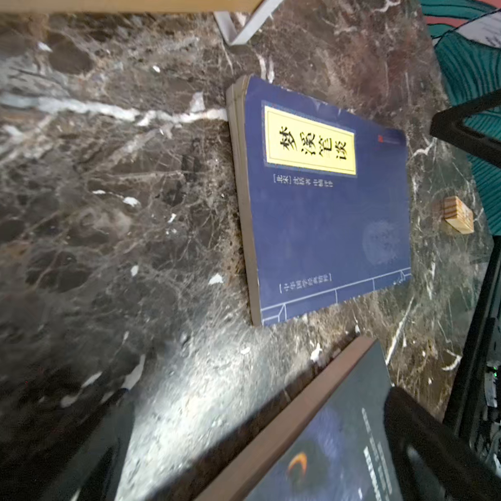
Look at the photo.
What is the projected distance from the fingertips to the black wolf-eye book along the approach direction, in mm? Reply in plain English. Answer: To be level with the black wolf-eye book, the gripper must still advance 36 mm.
In this picture, how far from the camera is the wooden block, in mm? Reply in plain English. Answer: The distance from the camera to the wooden block is 353 mm.
does the gripper's pointing line pass within 40 mm of the black wolf-eye book Answer: nope
Left or right: where is the wooden block relative to the jaws? Reply in plain English. Answer: In this image, the wooden block sits on the gripper's right.
